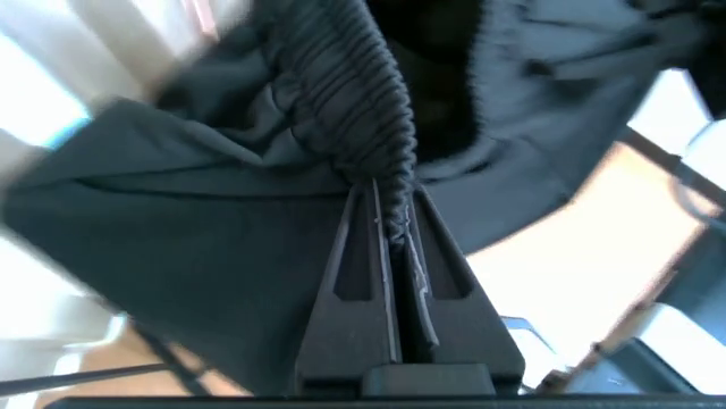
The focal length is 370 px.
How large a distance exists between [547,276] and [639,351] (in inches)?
39.15

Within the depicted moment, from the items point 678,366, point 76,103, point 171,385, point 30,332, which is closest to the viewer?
point 678,366

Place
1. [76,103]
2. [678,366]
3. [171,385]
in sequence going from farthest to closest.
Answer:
[171,385], [76,103], [678,366]

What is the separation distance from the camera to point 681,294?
0.387 m

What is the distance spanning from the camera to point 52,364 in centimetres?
108.8

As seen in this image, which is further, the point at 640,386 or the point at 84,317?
the point at 84,317

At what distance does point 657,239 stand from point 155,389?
1.777 m

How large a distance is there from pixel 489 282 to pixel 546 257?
233 mm

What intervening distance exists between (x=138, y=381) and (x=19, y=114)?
931mm

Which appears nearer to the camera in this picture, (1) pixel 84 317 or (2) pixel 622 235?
(1) pixel 84 317

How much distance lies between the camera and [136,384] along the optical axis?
44.95 inches

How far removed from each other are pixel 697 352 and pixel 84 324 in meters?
1.345

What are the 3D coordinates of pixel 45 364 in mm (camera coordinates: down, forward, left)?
(459, 1060, 909)

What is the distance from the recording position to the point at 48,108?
1.871ft

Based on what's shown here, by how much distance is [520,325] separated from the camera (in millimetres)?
1006

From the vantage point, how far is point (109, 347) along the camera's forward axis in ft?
3.931

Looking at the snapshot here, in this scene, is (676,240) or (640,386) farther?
(676,240)

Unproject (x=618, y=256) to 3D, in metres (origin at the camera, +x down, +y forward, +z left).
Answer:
(0.180, 1.304, -0.925)

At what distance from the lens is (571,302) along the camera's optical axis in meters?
1.247

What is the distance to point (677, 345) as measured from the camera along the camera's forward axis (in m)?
0.357

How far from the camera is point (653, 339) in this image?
1.178ft

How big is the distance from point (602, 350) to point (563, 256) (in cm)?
102.8

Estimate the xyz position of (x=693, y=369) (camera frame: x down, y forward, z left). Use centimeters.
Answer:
(15.6, 34.9, -31.9)
